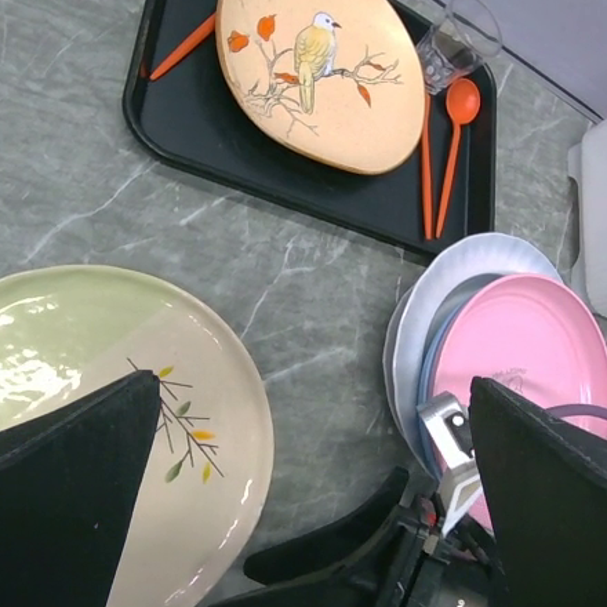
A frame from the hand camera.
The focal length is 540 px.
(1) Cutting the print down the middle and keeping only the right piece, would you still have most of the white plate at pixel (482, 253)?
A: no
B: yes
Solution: B
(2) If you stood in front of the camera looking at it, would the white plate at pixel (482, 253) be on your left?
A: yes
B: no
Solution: A
